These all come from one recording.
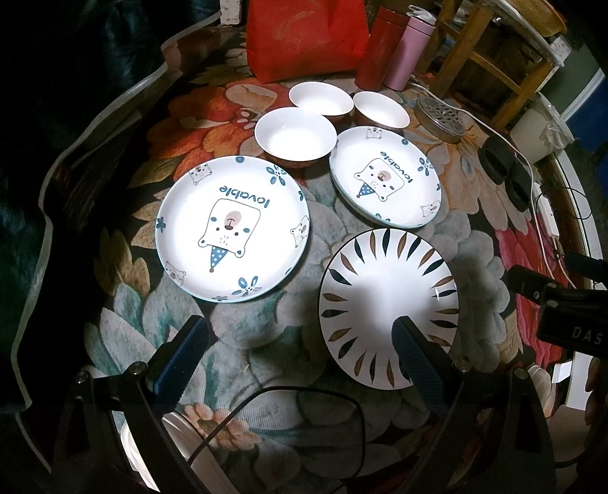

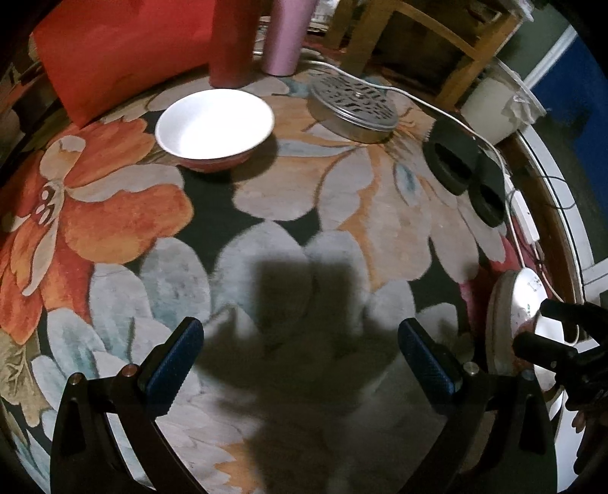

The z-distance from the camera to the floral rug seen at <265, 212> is 8 in.
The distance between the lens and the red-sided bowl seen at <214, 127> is 8 in.
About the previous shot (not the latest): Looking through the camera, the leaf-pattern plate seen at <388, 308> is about 11 in away.
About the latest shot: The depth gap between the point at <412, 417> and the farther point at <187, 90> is 3 in.
